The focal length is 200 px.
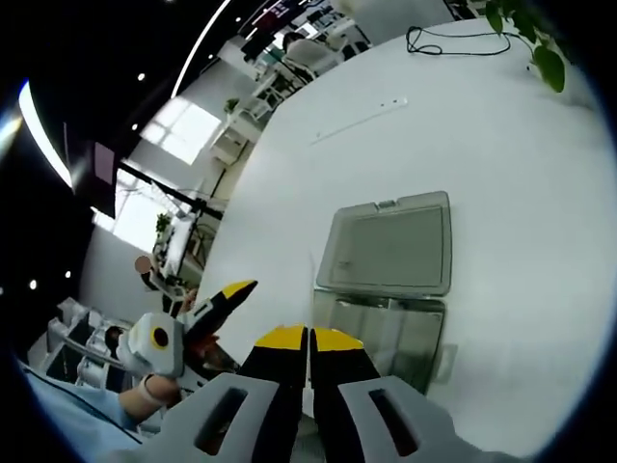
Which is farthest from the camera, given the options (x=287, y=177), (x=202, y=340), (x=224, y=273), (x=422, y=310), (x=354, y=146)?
(x=224, y=273)

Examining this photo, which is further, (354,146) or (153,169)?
(153,169)

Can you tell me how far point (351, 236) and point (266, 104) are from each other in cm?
330.2

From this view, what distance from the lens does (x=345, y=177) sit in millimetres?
359

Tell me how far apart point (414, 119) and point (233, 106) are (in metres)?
4.06

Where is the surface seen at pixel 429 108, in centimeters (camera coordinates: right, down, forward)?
(22.1, -23.5, 27.3)

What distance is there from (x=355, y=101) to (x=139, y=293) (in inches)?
187.45

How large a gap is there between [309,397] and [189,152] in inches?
203.06

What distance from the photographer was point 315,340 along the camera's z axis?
9.3cm

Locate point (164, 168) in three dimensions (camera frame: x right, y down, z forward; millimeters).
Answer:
(-3289, -1543, 3598)

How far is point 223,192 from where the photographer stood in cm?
383.7

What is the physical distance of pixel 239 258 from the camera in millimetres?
525

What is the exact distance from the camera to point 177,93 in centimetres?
345.2

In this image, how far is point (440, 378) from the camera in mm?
137

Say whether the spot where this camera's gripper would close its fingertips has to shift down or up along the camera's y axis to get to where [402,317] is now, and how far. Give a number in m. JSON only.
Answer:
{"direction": "down", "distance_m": 0.029}

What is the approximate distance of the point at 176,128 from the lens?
3657mm

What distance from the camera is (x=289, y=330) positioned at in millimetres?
99

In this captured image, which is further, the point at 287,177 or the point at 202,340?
the point at 287,177

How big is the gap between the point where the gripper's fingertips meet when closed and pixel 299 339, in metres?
0.04

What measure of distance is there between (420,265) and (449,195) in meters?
0.11

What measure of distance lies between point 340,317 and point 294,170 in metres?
0.39

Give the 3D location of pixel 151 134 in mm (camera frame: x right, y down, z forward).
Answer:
(-3700, -2391, 3280)

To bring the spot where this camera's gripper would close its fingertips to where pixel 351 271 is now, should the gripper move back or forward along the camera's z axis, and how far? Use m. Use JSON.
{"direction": "forward", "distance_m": 0.116}

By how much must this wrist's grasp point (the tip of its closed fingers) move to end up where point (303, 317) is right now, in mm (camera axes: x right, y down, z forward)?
(-14, 64, 172)

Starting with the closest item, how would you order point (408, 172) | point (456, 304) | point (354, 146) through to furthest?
1. point (456, 304)
2. point (408, 172)
3. point (354, 146)

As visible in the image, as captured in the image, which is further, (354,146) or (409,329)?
(354,146)

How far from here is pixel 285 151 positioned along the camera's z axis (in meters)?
0.60
